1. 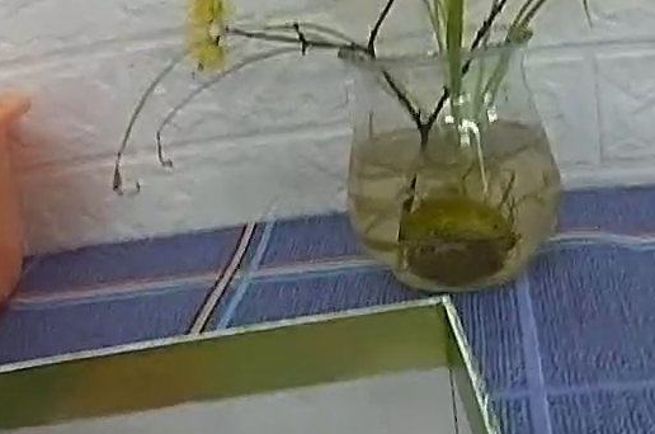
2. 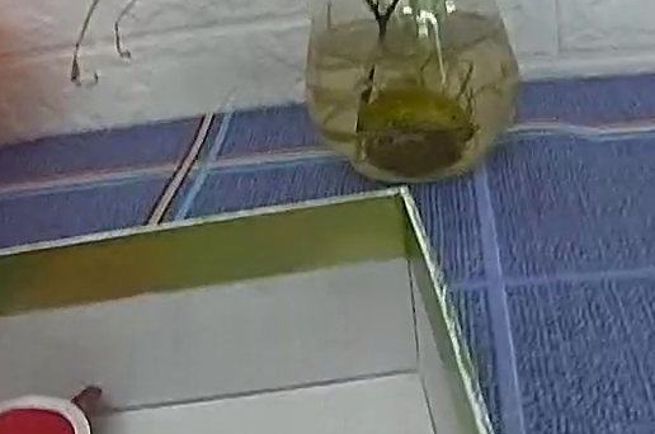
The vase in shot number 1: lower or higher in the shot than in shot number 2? Lower
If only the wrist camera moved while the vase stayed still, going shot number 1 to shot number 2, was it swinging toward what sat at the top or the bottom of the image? The bottom
